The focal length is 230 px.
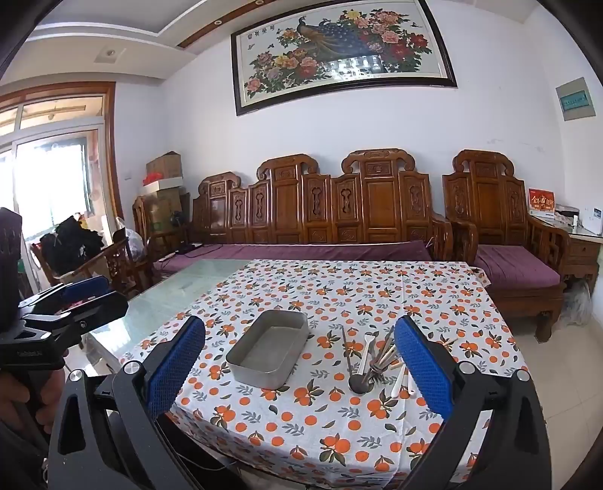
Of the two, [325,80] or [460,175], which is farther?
[325,80]

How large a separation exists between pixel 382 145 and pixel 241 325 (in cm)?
148.3

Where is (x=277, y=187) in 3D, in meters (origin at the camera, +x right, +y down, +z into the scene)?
(-0.180, -0.530, 1.787)

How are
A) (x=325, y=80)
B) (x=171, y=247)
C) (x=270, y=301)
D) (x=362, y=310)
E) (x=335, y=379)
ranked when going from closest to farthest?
(x=335, y=379), (x=362, y=310), (x=270, y=301), (x=325, y=80), (x=171, y=247)

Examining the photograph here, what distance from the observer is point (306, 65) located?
1.393 meters

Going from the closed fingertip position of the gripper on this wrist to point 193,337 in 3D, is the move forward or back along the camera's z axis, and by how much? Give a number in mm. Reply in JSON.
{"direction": "back", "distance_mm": 33}

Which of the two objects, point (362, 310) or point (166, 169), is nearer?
point (362, 310)

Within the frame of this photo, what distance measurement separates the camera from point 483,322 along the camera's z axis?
1.482ft

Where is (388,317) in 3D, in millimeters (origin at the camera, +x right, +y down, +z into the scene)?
(235, 169, 571)

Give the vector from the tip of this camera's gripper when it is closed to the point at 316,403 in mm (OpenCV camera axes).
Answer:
(28, 231, 226)

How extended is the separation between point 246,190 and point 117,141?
161.2cm

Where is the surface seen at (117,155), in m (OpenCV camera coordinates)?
(-1.917, -1.037, 1.703)

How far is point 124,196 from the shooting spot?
1.880 m

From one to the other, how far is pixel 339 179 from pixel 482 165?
1.081 m

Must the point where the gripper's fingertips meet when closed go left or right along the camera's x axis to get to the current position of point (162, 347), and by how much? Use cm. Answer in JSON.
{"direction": "left", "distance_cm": 6.0}

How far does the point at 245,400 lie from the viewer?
14.65 inches

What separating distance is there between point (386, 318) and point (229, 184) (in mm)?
1828

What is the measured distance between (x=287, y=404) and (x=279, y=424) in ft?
0.159

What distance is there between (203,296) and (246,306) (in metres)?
0.216

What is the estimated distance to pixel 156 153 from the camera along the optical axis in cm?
215.2

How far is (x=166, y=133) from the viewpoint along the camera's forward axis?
213.6 cm

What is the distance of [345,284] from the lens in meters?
0.794

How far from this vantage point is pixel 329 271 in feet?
2.992

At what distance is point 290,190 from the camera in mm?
1750

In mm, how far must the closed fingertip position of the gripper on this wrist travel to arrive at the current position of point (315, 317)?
518

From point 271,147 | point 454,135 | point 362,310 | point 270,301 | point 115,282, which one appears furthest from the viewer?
point 271,147

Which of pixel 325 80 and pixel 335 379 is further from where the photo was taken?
pixel 325 80
